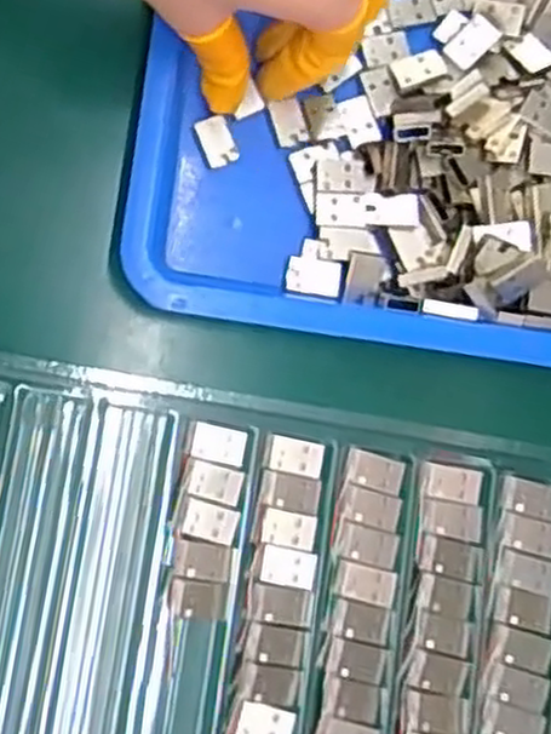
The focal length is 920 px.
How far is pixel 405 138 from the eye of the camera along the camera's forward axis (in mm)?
327

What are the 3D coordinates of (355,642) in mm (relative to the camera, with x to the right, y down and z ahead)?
(24, 89, 330)

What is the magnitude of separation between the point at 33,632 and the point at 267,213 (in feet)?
0.544

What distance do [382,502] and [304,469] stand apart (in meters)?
0.029

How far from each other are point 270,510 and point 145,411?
5.4 centimetres

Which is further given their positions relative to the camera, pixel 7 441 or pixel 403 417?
pixel 403 417

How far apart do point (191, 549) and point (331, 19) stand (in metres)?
0.177

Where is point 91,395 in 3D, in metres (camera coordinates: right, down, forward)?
(-0.063, 0.009, 0.313)

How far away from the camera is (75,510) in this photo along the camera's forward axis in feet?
1.047

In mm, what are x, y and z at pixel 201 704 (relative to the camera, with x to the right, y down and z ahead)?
(-26, 110, 324)

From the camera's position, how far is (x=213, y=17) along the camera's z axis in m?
0.266

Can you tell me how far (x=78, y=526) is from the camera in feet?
1.051

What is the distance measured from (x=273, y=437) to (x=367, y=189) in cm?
9.4

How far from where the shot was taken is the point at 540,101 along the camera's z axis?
13.42 inches

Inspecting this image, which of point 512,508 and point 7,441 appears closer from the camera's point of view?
point 7,441

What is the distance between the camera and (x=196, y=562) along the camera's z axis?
319mm

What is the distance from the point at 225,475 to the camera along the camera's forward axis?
32.2 cm

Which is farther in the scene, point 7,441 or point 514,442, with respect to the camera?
point 514,442

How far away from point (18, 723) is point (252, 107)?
22.6 cm

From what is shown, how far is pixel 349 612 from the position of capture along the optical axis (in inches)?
12.99

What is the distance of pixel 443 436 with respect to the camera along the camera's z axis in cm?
34.6
